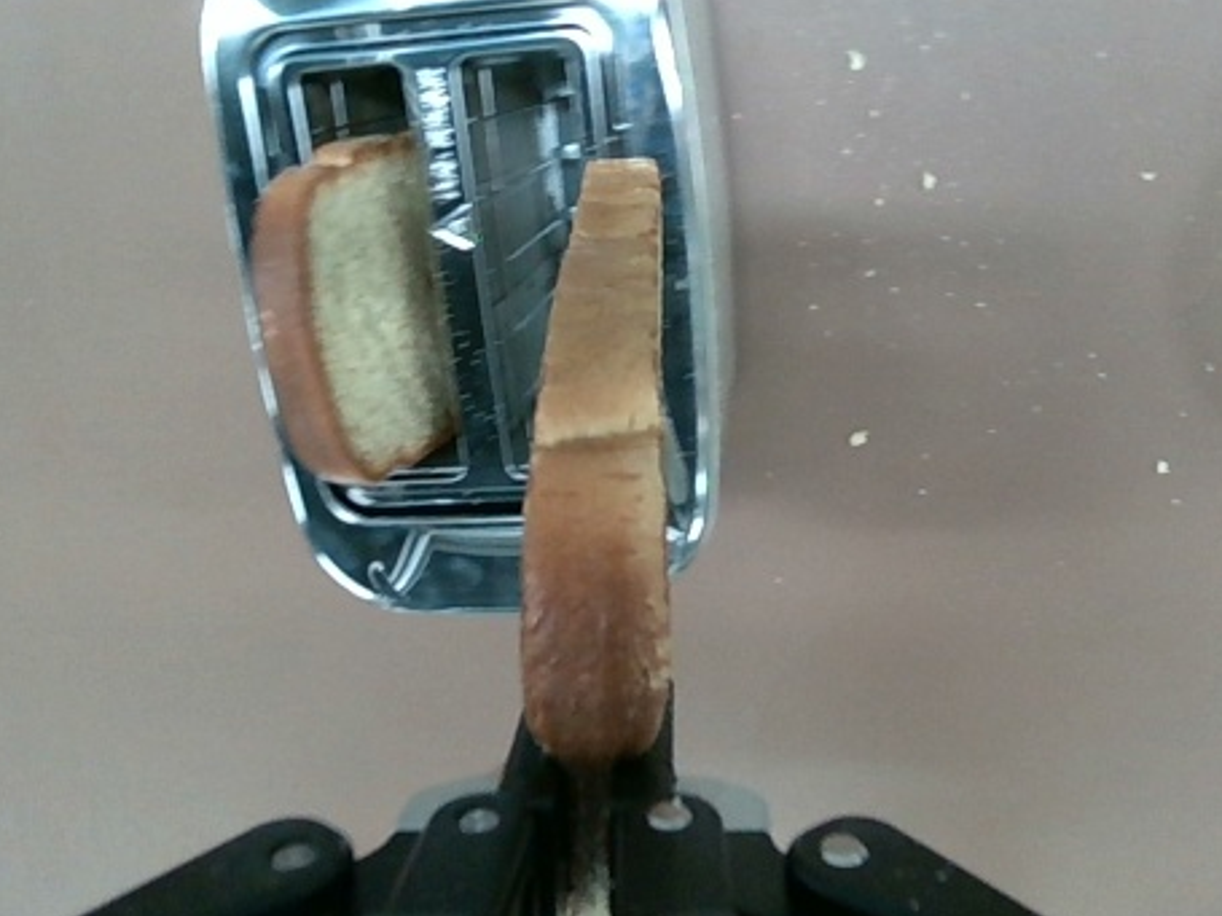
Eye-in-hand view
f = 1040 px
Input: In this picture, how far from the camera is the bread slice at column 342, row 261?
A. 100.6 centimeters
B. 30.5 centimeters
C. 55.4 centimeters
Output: B.
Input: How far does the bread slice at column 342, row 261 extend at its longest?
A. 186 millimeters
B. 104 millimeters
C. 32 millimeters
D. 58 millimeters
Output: B.
